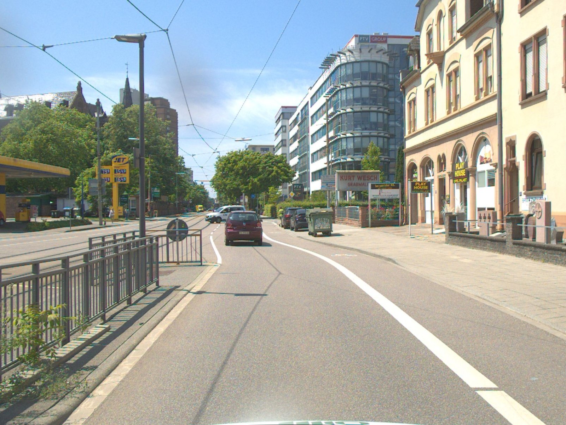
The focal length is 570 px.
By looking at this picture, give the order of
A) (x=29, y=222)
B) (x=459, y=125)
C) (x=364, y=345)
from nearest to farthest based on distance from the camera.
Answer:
1. (x=364, y=345)
2. (x=459, y=125)
3. (x=29, y=222)

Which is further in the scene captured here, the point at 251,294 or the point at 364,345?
the point at 251,294

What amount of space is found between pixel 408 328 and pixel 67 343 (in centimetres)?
404

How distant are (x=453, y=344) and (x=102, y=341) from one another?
13.0 feet

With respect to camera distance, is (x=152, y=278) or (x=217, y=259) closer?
(x=152, y=278)

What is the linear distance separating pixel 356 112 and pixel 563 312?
68.1 metres

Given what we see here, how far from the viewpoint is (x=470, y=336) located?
6867mm

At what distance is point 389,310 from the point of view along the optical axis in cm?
863

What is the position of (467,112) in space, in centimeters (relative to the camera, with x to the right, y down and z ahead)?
(890, -456, 2732)

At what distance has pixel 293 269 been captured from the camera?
47.4 feet

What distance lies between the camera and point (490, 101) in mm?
24679

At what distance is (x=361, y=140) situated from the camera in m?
74.4

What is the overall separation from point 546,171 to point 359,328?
15.5 meters

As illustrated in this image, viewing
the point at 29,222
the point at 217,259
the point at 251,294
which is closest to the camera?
the point at 251,294

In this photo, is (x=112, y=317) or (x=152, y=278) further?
(x=152, y=278)

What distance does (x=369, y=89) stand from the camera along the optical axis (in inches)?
2925

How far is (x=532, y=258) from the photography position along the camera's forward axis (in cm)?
1470

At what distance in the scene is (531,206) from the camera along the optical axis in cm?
1849

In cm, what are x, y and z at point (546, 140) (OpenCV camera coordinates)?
(926, -242, 1991)

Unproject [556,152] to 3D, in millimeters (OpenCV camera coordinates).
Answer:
(9304, -1950, 19251)

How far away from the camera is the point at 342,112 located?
75.7 metres

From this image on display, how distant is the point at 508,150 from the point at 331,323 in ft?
59.5

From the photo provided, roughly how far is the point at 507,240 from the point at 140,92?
36.5 ft
